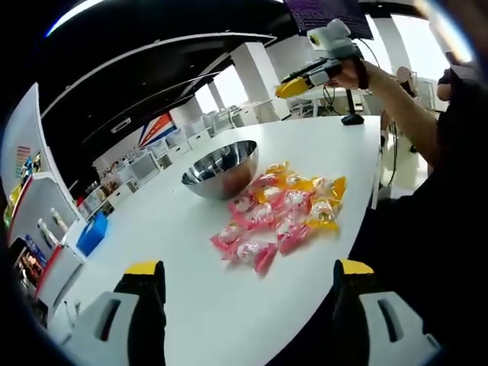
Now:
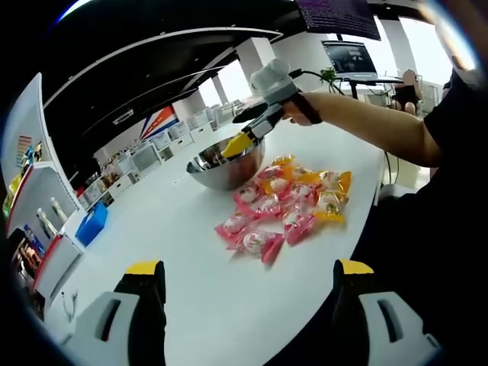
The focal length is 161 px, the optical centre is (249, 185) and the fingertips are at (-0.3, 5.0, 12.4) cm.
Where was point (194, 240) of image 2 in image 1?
[191, 250]
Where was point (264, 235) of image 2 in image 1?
[258, 245]
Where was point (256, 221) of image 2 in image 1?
[250, 231]
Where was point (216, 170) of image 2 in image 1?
[211, 180]
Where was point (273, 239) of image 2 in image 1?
[266, 248]
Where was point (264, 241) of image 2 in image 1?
[257, 251]
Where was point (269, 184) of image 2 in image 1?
[263, 193]
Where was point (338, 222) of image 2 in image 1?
[330, 230]
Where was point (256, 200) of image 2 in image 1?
[250, 210]
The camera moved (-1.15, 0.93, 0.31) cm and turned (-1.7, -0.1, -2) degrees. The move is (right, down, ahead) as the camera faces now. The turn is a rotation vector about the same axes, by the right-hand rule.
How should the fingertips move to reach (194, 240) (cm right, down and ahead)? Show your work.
In image 1: (191, 250)
Lens distortion: small
With the camera's turn undone = (191, 250) rotated by (1.7, 0.1, 2) degrees = (190, 242)
Parallax in x = 190 - 194 = -4 px, too small to triangulate
Estimated depth ≈ 27.9 cm
Right of the camera ≈ -10.4 cm
Down from the camera ≈ 10.4 cm
Offset = (right, down, depth) - fingertips = (-10.4, 10.4, 27.9) - (-0.3, 5.0, 12.4) = (-10.1, 5.4, 15.5) cm
Between the fingers? no
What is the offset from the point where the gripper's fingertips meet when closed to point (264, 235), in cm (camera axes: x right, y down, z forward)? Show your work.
In image 1: (258, 245)
Lens distortion: small
With the camera's turn undone = (258, 245) rotated by (1.7, 0.1, 2) degrees = (256, 240)
Parallax in x = 256 - 264 = -8 px, too small to triangulate
Estimated depth ≈ 21.8 cm
Right of the camera ≈ 2.1 cm
Down from the camera ≈ 7.1 cm
Offset = (right, down, depth) - fingertips = (2.1, 7.1, 21.8) - (-0.3, 5.0, 12.4) = (2.4, 2.1, 9.4) cm
Between the fingers? no
